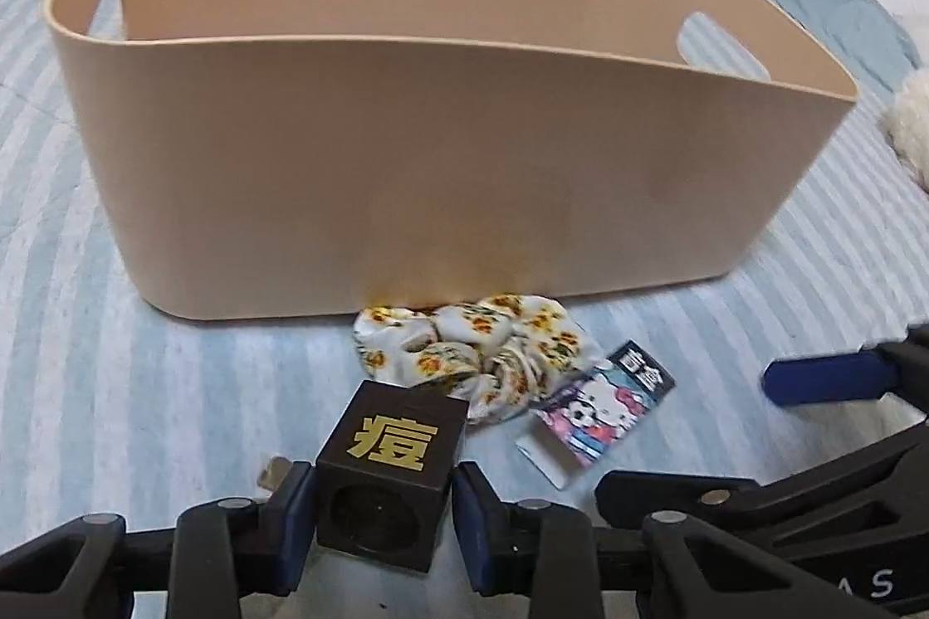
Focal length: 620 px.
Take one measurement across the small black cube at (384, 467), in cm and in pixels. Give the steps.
Actual size ≈ 4.6 cm
Edge pixels: (363, 558), (403, 389)
Size in the image = sqrt((403 - 363)^2 + (558 - 389)^2) = 174 px
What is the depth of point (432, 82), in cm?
13.7
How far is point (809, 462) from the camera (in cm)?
19.8
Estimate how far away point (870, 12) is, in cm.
49.4
